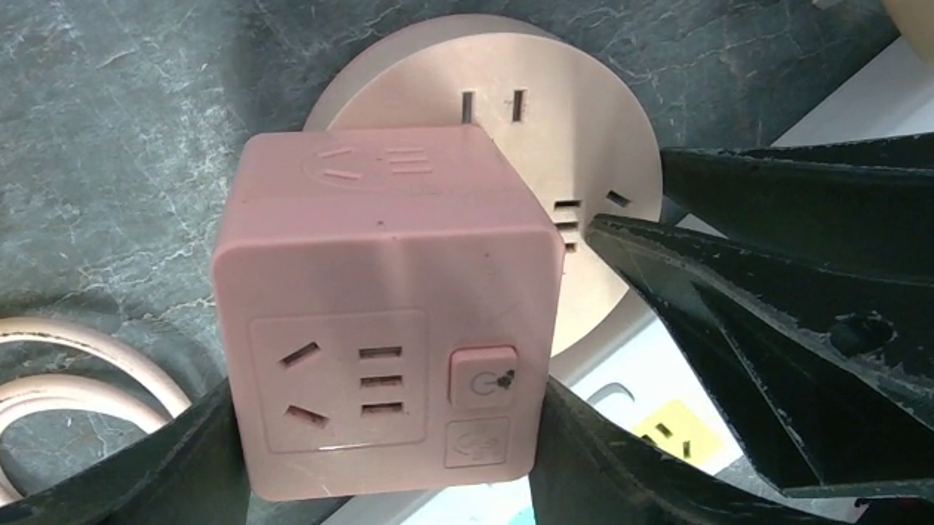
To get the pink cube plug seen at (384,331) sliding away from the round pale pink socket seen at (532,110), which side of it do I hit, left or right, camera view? Right
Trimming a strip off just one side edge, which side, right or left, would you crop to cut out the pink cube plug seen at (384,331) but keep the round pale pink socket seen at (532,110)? Left
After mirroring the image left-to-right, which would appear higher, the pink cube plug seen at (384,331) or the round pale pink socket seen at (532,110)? The round pale pink socket
